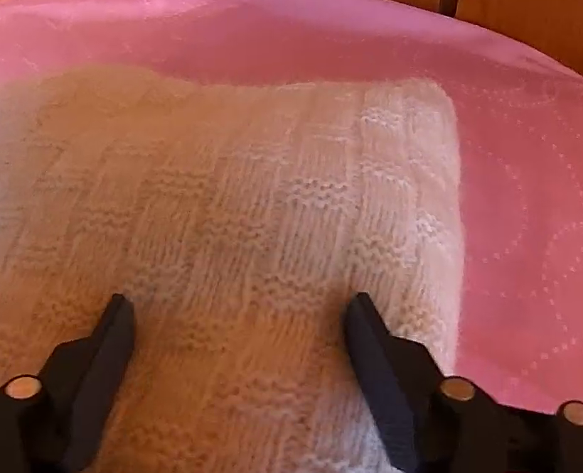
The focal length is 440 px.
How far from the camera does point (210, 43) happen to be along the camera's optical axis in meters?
0.311

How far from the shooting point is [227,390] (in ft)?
0.354

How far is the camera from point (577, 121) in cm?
26.0

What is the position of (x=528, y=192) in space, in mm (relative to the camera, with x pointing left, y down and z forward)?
(-126, -20, 207)

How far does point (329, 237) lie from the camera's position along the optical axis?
13.0cm

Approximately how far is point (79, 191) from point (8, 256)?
0.113 ft

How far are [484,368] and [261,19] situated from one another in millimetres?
313

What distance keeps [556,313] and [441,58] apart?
0.218m

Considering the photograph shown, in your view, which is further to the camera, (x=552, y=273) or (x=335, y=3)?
(x=335, y=3)

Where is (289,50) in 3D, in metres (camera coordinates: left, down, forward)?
(-0.001, -0.136, 0.302)

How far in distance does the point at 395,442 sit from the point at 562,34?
445mm

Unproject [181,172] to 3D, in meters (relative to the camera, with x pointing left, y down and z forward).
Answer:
(0.036, -0.021, 0.141)

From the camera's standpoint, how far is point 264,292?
0.122 metres

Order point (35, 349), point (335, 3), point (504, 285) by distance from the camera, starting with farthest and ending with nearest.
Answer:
point (335, 3), point (504, 285), point (35, 349)

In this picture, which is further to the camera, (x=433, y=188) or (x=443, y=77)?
(x=443, y=77)

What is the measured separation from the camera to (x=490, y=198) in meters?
0.207

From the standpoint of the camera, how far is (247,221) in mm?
132

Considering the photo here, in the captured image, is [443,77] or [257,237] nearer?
[257,237]

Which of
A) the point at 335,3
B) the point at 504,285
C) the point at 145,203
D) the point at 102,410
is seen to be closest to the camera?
the point at 102,410

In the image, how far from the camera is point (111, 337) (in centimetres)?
9.5

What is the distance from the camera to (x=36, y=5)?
39.9 centimetres

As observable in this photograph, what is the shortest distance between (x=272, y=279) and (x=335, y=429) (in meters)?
0.046

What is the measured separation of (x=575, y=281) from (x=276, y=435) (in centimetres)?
15.4
